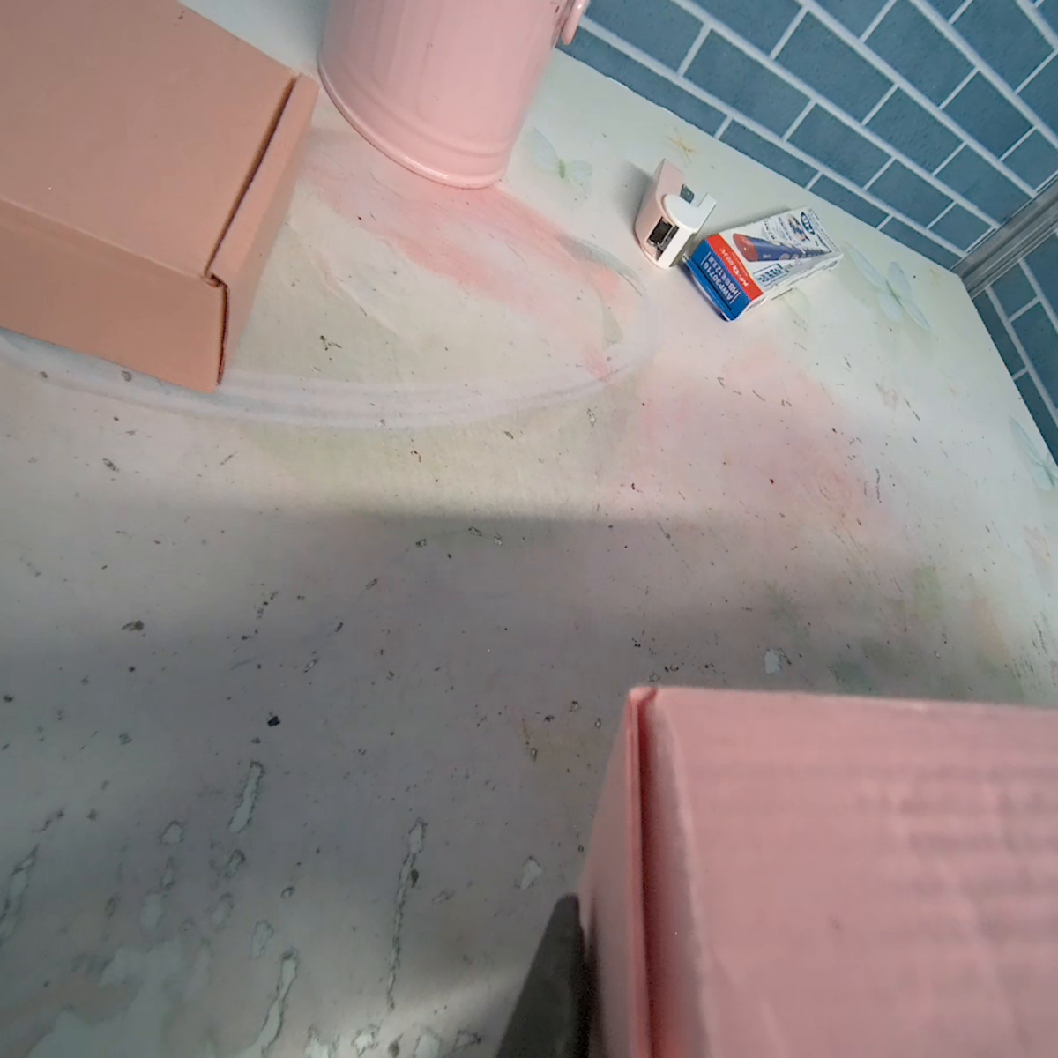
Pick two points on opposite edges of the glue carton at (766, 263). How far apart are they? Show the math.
Real size: about 5.2 cm
Endpoints: (746, 226), (781, 292)
Apparent size = sqrt((781 - 746)^2 + (292 - 226)^2) = 75 px
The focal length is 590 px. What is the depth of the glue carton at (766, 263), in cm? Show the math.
Distance = focal length * real size / apparent size = 590 * 5.2 / 75 = 40.9 cm
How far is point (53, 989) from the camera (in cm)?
12.6
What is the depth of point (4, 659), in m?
0.142
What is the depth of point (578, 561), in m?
0.244
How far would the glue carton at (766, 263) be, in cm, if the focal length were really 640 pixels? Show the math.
Distance = focal length * real size / apparent size = 640 * 5.2 / 75 = 44.4 cm
